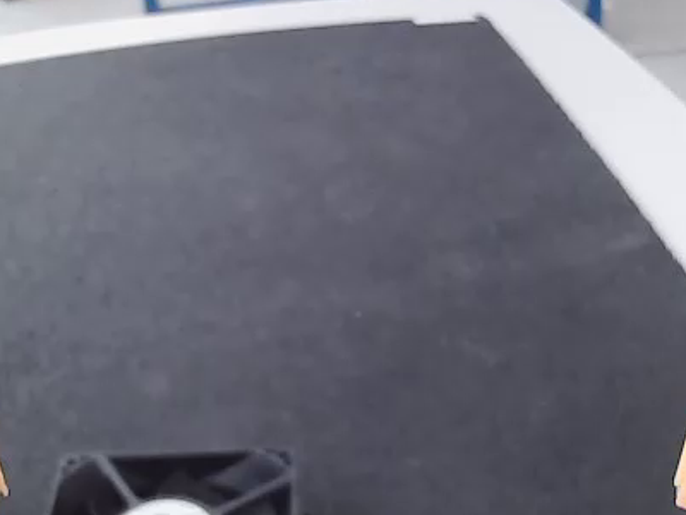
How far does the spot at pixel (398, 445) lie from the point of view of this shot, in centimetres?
~39.4 cm
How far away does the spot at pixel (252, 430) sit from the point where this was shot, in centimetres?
~40.7 cm
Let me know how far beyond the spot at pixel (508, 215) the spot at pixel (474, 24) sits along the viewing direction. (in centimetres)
~37.2 cm
